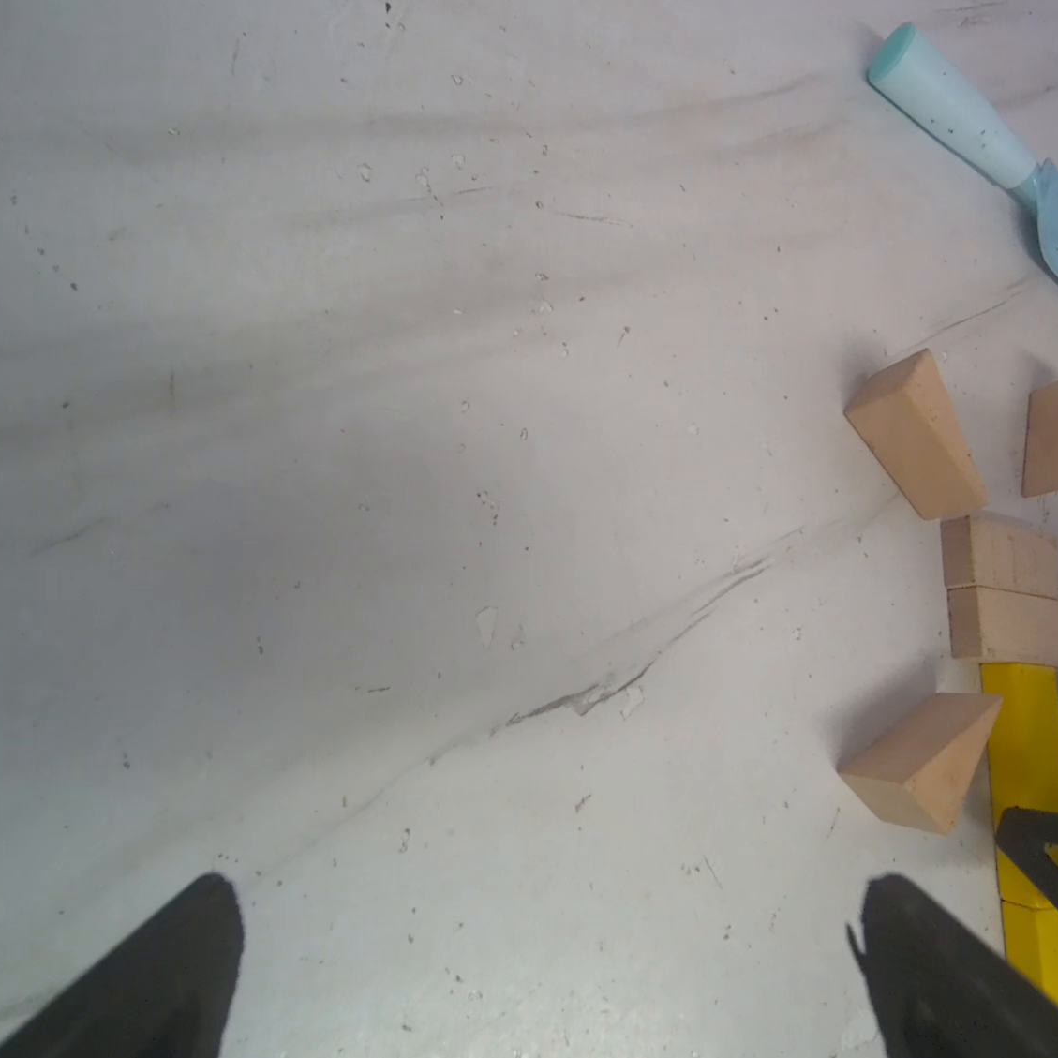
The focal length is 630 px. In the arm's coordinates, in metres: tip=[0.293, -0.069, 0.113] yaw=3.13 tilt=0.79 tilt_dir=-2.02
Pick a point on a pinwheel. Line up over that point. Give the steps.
Pinwheel: pixel (1005, 594)
Going straight down, the gripper lands at: (426, 818)
Error right in the image ≈ 0.246 m
Error up in the image ≈ 0.074 m
Image right, in the arm's axes = (cos(yaw), sin(yaw)) = (cos(3.13), sin(3.13)) = (-1.000, 0.012)
Image up, in the arm's axes = (-sin(yaw), cos(yaw)) = (-0.012, -1.000)
Move = error right × image right + error up × image up = 0.246 × (-1.000, 0.012) + 0.074 × (-0.012, -1.000) = (-0.247, -0.071) m
New position = tip + move = (0.293, -0.069) + (-0.247, -0.071) = (0.046, -0.140) m
Distance to move = √((-0.247)² + (-0.071)²) = 0.257 m
Already lined up (within 0.02 m)? 0.257 ≥ 0.02, so no
